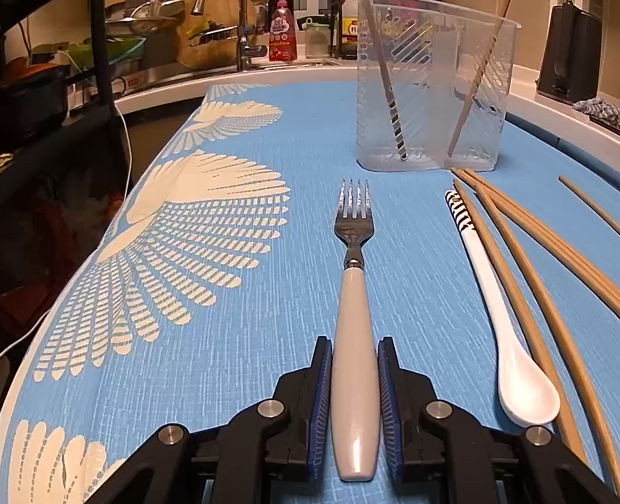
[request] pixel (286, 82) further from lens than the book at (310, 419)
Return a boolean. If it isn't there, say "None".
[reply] None
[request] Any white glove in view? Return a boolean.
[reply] False
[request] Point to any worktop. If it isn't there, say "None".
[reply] (248, 322)
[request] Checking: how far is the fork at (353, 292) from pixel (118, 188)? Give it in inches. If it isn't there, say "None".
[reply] 30.7 in.
